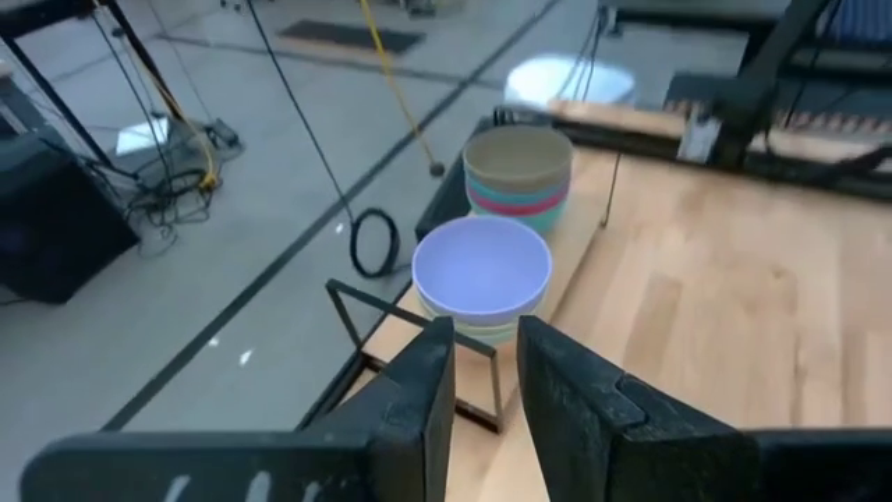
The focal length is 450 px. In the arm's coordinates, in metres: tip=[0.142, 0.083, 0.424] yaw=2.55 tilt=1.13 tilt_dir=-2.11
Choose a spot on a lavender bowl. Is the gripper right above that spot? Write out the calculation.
Lavender bowl: at (484, 269)
Spot straight below the gripper: below the picture
Offset right in the picture ≈ -0.005 m
Offset up in the picture ≈ 0.276 m
Picture right, in the arm's axes = (cos(yaw), sin(yaw)) = (cos(2.55), sin(2.55)) = (-0.830, 0.558)
Picture up, in the arm's axes = (-sin(yaw), cos(yaw)) = (-0.558, -0.830)
Move = offset right × picture right + offset up × picture up = -0.005 × (-0.830, 0.558) + 0.276 × (-0.558, -0.830) = (-0.150, -0.232) m
New position = tip + move = (0.142, 0.083) + (-0.150, -0.232) = (-0.008, -0.149) m
Distance to move = √((-0.150)² + (-0.232)²) = 0.276 m
Lined up (within 0.02 m)? 0.276 ≥ 0.02, so no
